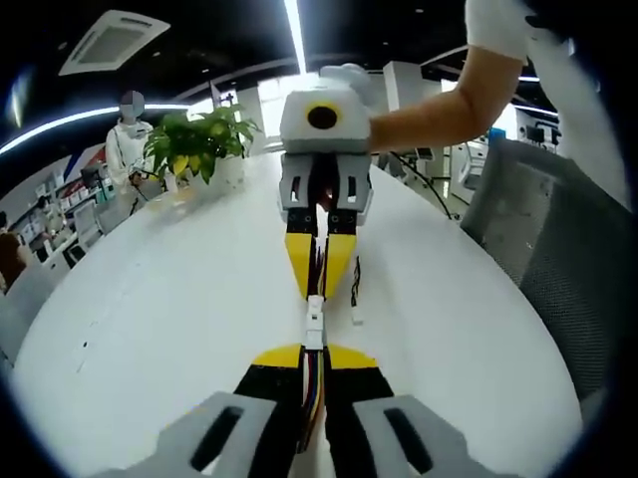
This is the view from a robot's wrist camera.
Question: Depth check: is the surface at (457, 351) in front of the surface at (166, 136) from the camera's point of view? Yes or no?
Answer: yes

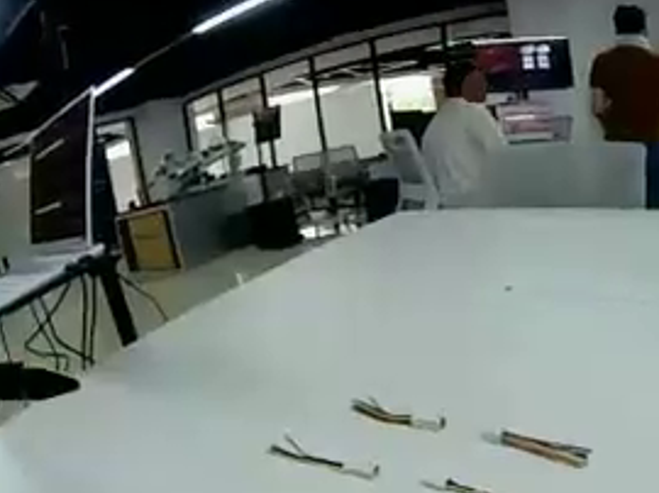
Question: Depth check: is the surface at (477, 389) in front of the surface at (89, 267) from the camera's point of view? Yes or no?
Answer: yes

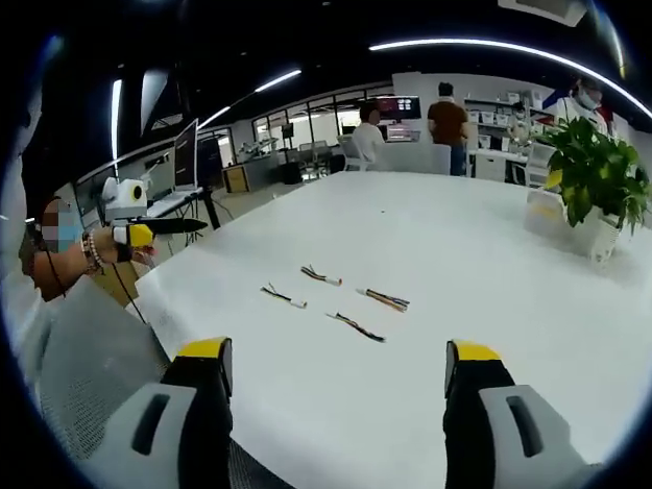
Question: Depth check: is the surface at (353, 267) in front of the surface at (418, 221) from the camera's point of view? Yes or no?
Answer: yes

